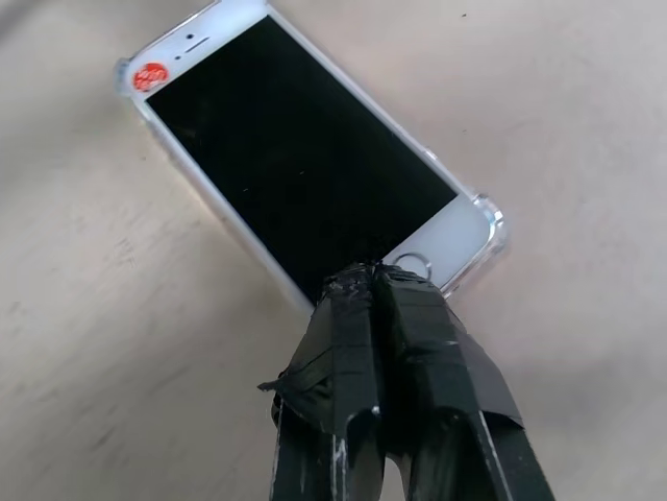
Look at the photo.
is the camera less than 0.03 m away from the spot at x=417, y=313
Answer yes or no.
no

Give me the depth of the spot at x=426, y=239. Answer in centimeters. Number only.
10.5

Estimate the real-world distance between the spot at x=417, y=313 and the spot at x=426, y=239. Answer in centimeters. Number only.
4.0

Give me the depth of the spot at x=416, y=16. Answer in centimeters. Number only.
12.9

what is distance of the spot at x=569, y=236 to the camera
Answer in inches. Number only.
4.1

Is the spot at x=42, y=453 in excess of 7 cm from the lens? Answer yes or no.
yes

